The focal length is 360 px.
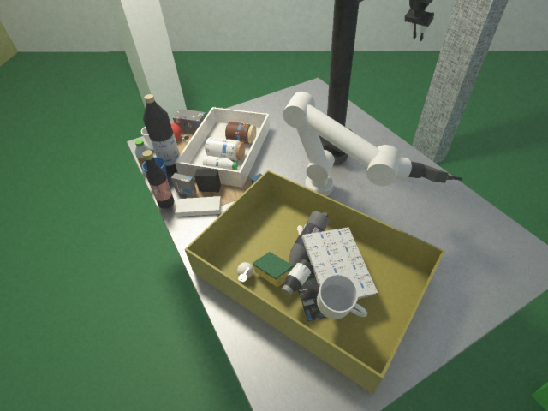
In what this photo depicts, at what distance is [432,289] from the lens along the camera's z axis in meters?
1.032

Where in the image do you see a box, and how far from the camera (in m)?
(198, 206), 1.258 m

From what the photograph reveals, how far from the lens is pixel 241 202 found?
116.5 centimetres

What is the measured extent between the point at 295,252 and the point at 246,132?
2.039ft

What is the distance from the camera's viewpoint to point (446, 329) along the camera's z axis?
3.127 ft

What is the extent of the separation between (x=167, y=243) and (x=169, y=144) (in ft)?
3.326

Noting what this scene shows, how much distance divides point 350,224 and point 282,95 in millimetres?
899

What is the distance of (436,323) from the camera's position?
0.965 meters

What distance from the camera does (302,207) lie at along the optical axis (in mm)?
1237

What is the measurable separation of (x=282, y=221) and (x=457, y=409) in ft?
3.770

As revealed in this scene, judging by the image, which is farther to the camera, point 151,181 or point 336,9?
point 151,181

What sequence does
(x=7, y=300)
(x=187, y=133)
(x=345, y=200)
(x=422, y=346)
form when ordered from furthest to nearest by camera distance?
(x=7, y=300)
(x=187, y=133)
(x=345, y=200)
(x=422, y=346)

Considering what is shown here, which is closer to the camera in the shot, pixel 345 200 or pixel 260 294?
pixel 260 294

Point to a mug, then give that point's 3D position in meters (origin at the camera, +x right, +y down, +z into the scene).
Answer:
(338, 297), at (0.167, 0.238, 0.927)

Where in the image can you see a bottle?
(219, 163)

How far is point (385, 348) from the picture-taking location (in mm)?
924

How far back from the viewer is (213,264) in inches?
44.04

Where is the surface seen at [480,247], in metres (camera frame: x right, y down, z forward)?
(0.646, 0.132, 1.122)

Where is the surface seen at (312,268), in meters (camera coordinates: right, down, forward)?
(0.104, 0.172, 0.983)

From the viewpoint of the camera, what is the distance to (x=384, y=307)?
998 millimetres
